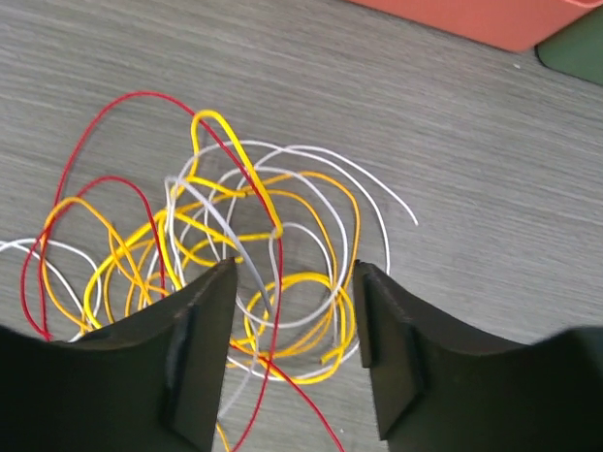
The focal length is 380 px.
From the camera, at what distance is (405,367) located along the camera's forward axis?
0.08 metres

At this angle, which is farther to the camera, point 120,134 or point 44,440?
point 120,134

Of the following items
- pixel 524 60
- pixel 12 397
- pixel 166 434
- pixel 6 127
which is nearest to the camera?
pixel 12 397

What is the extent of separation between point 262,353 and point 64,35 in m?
0.23

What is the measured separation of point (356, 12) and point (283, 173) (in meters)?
0.11

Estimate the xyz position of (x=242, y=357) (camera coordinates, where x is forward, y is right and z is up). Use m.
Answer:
(0.242, -0.037, -0.084)

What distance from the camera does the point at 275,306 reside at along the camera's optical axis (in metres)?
0.24

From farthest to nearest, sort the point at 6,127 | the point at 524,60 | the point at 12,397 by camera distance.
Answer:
the point at 524,60
the point at 6,127
the point at 12,397

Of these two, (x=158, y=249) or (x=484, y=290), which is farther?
(x=484, y=290)

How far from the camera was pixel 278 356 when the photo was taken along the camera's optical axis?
0.24 meters

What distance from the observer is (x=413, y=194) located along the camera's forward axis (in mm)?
246

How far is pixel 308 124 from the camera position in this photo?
0.24 meters

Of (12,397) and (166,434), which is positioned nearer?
(12,397)

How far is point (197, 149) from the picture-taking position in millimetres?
233

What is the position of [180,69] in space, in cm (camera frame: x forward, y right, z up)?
(23.4, -7.5, 9.7)

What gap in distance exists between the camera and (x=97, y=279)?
0.23m

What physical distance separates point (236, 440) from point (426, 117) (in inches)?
9.56

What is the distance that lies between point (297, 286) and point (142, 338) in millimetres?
173

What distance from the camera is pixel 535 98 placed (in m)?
0.25

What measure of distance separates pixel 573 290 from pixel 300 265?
7.43 inches

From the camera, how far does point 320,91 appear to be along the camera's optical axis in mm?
240

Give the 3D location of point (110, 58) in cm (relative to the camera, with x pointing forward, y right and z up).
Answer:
(23.1, -11.7, 10.2)

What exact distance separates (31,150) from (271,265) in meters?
0.16
